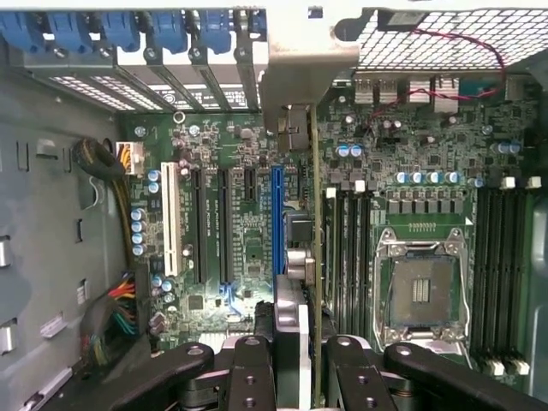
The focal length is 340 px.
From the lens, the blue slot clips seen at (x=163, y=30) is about 137 mm away.
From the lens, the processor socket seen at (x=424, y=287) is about 272 mm away.
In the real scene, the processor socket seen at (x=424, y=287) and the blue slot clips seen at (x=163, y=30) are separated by 254 mm, point to point.
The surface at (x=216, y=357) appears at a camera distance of 104 mm.
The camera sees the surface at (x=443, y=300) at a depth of 272 mm.
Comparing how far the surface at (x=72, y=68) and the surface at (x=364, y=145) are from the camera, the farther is the surface at (x=364, y=145).
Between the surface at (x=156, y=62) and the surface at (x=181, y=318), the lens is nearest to the surface at (x=156, y=62).
